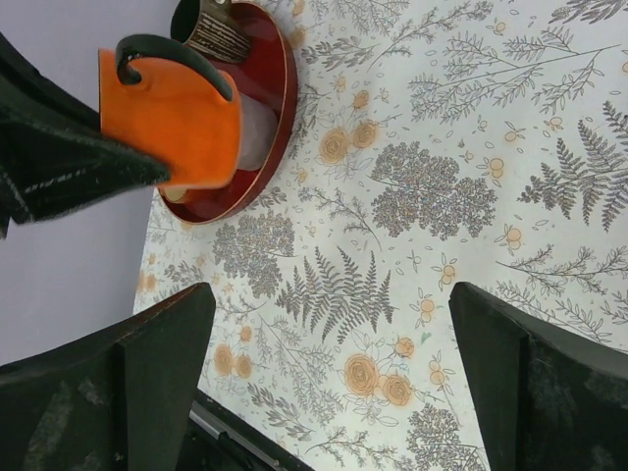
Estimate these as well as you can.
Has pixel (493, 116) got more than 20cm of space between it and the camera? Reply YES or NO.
YES.
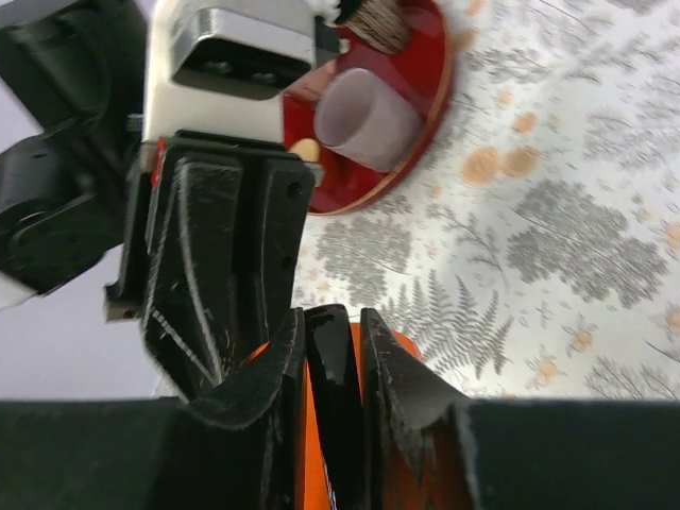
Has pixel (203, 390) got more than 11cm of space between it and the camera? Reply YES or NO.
YES.
